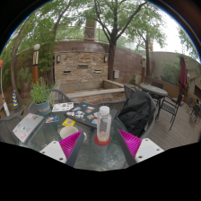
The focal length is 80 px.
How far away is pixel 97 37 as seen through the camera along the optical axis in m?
2.781

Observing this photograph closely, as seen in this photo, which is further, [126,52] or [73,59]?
[126,52]

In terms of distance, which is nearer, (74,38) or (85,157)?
(85,157)

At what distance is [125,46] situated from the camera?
3.405m

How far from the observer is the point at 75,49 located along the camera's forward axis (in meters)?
2.672

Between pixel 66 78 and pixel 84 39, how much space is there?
1934 millimetres

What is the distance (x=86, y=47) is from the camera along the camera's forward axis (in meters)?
2.812

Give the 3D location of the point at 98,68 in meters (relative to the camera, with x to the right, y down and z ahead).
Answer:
(-0.126, -1.446, 3.413)

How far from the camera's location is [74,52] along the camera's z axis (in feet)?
8.808

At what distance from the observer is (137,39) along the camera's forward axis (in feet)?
11.338

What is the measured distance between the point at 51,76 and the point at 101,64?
2.253 meters

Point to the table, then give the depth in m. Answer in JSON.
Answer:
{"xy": [40, 134], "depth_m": 0.272}

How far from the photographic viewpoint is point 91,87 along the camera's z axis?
3561 mm

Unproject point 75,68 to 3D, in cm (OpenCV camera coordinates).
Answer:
(-105.6, -131.8, 299.0)

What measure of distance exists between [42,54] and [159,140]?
13.137ft

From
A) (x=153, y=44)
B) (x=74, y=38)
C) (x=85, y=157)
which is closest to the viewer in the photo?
(x=85, y=157)

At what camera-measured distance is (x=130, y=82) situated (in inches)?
173.08

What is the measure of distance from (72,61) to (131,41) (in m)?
3.622
